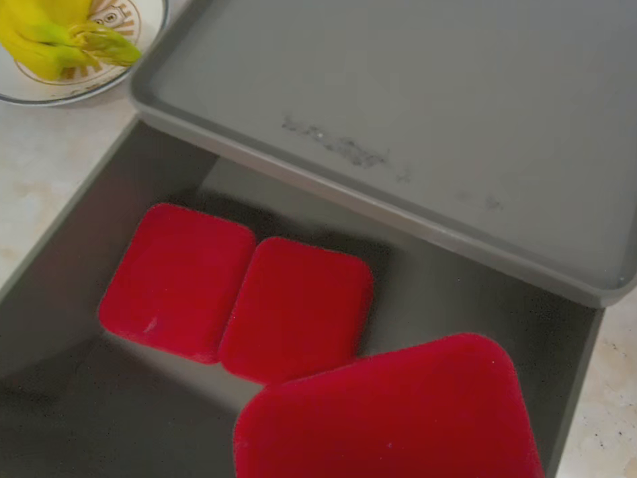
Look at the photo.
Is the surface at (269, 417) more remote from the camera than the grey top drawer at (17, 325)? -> nope
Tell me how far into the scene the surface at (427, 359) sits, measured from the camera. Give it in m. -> Roughly 0.080 m from the viewpoint.
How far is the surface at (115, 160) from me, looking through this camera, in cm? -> Somewhere near 20.2 cm.
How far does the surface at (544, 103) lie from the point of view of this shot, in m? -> I'd say 0.161 m.
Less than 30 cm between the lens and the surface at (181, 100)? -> yep
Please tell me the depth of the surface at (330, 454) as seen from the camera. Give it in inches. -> The depth is 3.2 in.
